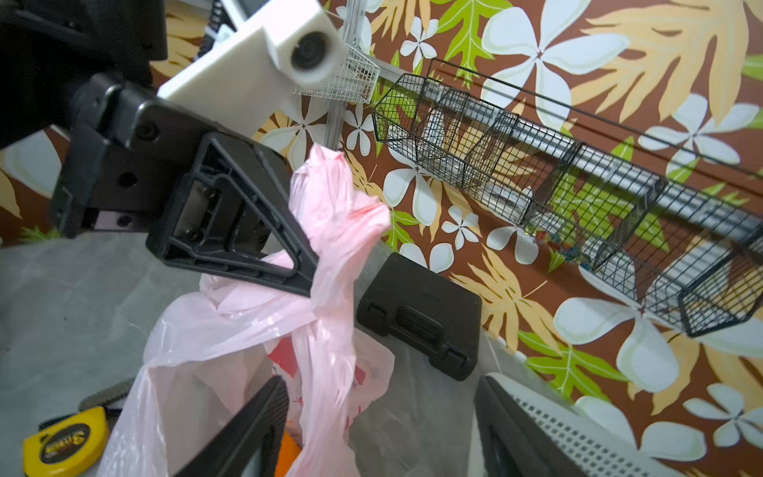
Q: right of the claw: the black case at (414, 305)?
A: Yes.
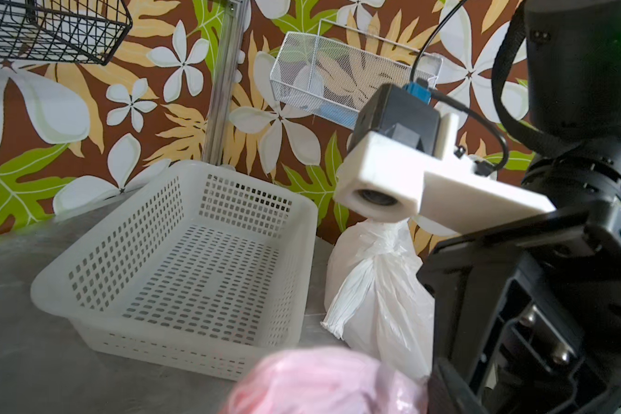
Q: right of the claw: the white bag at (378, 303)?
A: Yes.
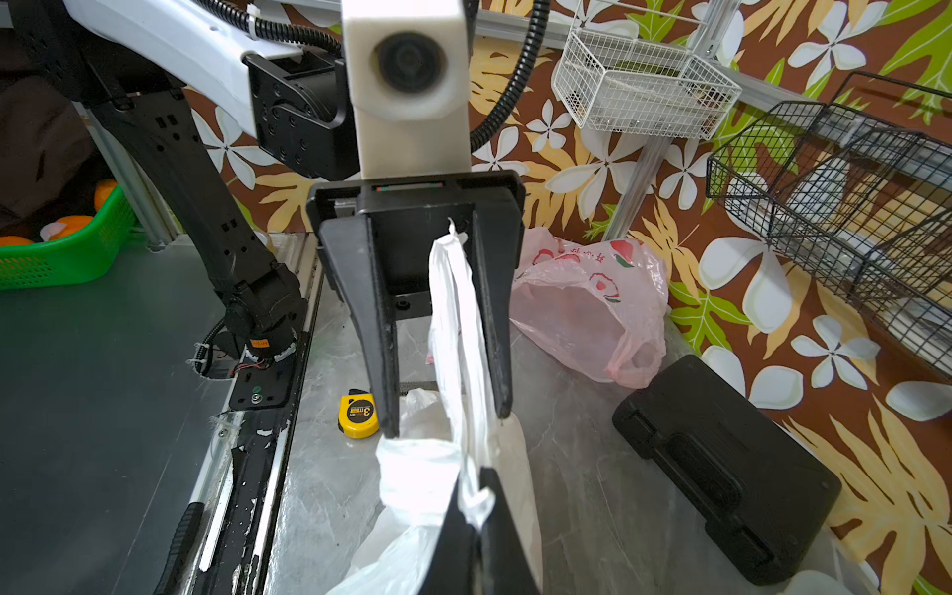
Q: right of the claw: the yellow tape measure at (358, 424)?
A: No.
